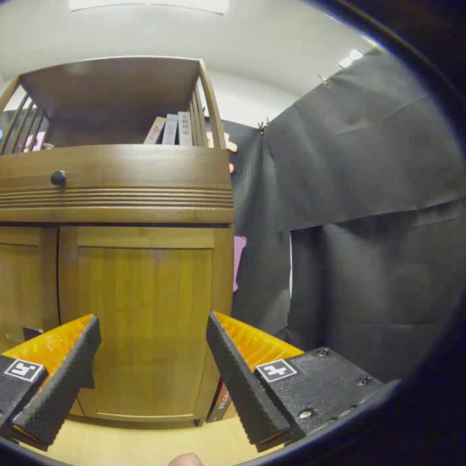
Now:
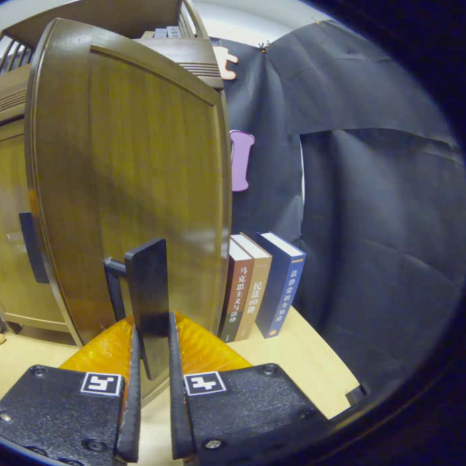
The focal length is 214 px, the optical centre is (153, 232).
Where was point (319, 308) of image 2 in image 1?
hidden
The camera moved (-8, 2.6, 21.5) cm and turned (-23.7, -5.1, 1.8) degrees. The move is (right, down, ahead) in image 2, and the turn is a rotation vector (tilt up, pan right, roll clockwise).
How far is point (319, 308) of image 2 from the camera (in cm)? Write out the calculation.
Match in image 1: hidden, so can't triangulate
Depth ~ 59.1 cm
